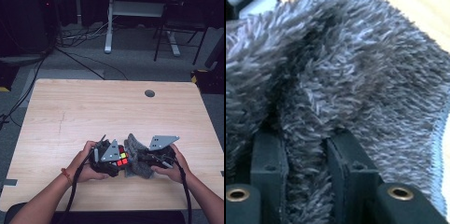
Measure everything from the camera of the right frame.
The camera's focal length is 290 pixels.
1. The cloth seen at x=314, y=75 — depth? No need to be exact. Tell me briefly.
Looking through the camera, the cloth seen at x=314, y=75 is about 9 centimeters away.
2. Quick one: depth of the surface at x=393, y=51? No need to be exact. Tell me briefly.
The camera is separated from the surface at x=393, y=51 by 10 centimeters.
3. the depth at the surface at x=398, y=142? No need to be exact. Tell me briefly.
The surface at x=398, y=142 lies at roughly 11 centimeters from the camera.
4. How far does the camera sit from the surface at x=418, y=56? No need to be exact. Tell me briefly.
The surface at x=418, y=56 sits 10 centimeters from the camera.
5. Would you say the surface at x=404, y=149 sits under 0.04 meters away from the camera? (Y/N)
N
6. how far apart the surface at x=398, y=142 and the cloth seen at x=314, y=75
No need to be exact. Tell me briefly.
As the crow flies, the surface at x=398, y=142 to the cloth seen at x=314, y=75 is 4 centimeters.
